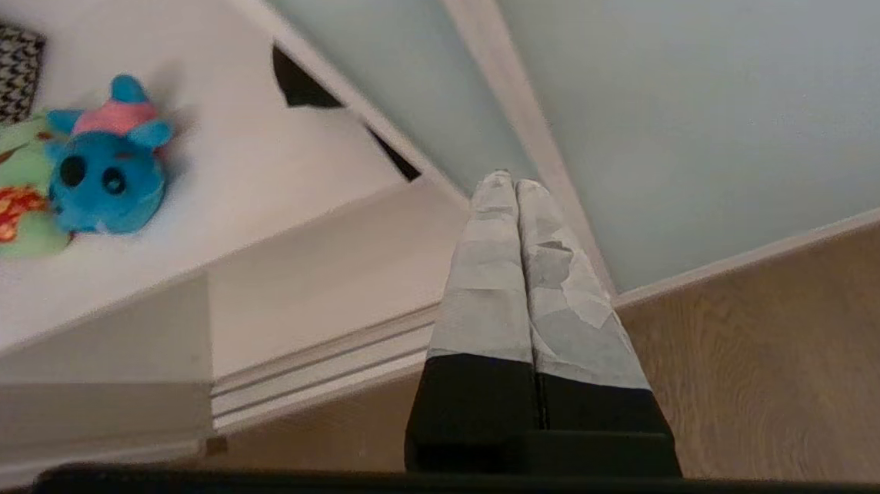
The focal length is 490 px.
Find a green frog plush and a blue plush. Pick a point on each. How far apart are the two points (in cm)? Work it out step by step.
Green frog plush: pixel (14, 230), depth: about 56.3 cm
Blue plush: pixel (106, 181), depth: about 51.9 cm
Gap across the image: about 15.0 cm
Depth gap = 56.3 - 51.9 = 4.4 cm
Distance = sqrt(gap across the image^2 + depth gap^2) = sqrt(15.0^2 + 4.4^2) = 15.6 cm
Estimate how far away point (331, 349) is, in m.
0.978
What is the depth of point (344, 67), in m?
0.246
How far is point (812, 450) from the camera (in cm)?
75.4
